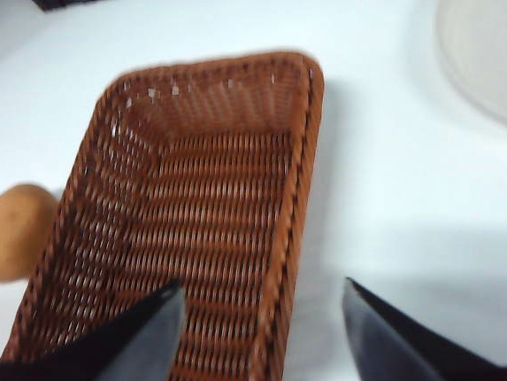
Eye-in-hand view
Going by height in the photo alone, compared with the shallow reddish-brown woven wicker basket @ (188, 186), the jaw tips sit lower.
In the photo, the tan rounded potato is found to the left of the gripper.
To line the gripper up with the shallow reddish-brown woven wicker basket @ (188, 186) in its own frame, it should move 2.6 inches to the left and 1.3 inches down.
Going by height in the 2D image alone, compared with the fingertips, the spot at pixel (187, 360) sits lower.
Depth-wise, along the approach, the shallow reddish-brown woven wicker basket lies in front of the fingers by 8.9 inches.
